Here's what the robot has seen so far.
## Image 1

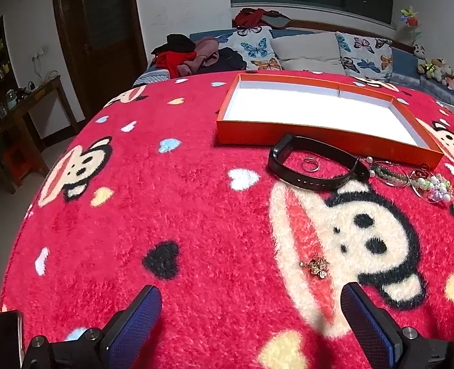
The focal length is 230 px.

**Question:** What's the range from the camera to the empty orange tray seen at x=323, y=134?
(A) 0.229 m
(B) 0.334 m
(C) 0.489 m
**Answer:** (A)

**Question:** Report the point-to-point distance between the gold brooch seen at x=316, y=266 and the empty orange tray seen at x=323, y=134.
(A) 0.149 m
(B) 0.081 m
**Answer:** (A)

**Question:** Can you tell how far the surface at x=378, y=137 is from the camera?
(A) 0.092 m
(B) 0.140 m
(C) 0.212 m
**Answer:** (C)

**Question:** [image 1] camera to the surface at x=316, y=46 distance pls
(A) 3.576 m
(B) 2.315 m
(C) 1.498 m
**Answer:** (C)

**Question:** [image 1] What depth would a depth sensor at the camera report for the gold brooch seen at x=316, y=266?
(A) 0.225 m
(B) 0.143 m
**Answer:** (B)

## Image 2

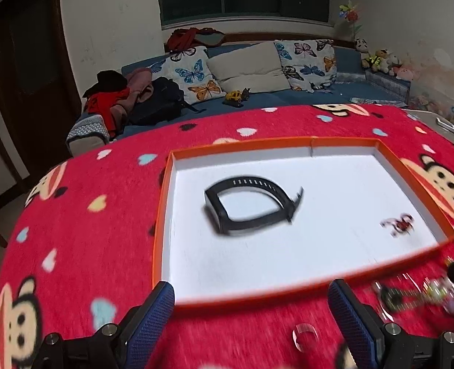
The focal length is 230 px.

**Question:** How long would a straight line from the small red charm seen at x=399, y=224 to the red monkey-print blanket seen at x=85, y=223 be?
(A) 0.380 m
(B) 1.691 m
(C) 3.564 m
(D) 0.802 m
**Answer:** (A)

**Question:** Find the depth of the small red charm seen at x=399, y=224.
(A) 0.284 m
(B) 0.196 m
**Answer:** (B)

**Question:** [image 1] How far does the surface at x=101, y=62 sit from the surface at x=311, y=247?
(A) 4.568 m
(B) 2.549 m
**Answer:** (B)

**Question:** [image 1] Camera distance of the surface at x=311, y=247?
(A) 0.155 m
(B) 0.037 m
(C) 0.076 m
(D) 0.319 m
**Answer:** (A)

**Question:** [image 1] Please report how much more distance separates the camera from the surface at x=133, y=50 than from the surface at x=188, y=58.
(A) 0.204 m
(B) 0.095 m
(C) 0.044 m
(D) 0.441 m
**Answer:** (D)

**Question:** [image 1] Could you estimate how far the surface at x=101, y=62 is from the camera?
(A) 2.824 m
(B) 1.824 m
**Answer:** (B)

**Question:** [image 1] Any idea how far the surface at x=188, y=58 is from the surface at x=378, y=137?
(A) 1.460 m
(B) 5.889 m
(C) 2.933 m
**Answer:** (A)

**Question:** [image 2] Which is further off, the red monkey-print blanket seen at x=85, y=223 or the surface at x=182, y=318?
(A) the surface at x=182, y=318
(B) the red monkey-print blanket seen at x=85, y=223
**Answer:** (B)

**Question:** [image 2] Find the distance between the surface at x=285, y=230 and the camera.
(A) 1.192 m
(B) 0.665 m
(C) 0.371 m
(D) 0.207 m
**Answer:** (D)

